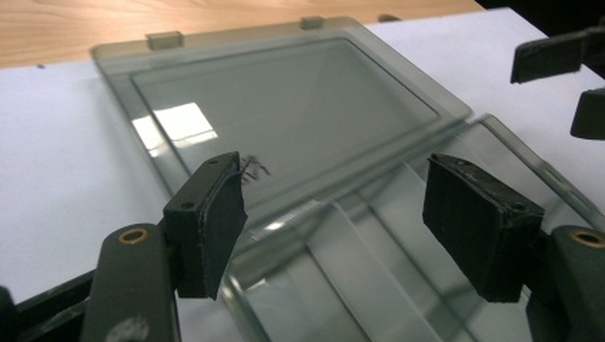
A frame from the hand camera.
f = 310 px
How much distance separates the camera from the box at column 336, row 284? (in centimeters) 14.6 cm.
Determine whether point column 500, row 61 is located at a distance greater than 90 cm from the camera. No.
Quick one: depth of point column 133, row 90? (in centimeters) The depth is 17.9 cm.
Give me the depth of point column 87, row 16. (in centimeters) The camera is 22.9 cm from point column 87, row 16.
